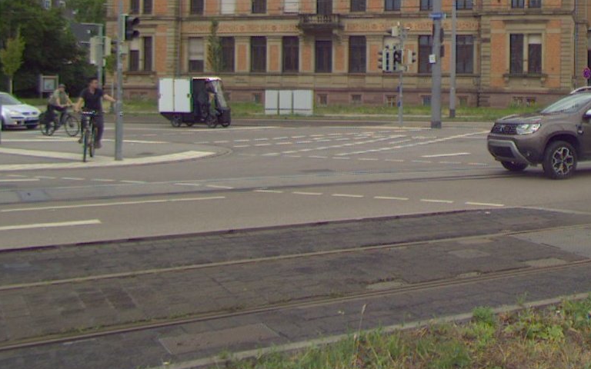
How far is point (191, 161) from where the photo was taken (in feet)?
52.3

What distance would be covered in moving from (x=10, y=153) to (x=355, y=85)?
38.8m

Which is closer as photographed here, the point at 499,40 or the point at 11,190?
the point at 11,190

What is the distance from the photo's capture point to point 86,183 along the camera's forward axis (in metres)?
12.0

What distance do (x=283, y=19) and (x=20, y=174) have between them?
4391cm

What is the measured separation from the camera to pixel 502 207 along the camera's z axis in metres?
9.20

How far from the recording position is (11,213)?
9.25 m

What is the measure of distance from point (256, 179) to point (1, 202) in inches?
147

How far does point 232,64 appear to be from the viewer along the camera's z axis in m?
57.8

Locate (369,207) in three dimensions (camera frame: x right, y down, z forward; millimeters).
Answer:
(875, 267, 8924)

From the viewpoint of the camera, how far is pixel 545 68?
48187 millimetres

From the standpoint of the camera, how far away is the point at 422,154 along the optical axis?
1687cm

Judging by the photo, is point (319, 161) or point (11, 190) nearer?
point (11, 190)

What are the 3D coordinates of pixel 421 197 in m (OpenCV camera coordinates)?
(1.67, 0.18, 9.96)

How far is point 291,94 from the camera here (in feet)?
149

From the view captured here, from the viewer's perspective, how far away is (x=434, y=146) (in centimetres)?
1871

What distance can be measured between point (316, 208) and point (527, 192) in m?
3.21

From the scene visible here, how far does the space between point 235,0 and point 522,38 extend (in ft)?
71.6

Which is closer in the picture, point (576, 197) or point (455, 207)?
point (455, 207)

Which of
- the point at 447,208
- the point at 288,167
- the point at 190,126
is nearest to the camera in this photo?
the point at 447,208

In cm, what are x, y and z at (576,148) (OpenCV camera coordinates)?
(512, -58, 1332)

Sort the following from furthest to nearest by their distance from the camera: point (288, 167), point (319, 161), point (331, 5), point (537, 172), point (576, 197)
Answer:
point (331, 5)
point (319, 161)
point (288, 167)
point (537, 172)
point (576, 197)

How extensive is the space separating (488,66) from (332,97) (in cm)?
1100
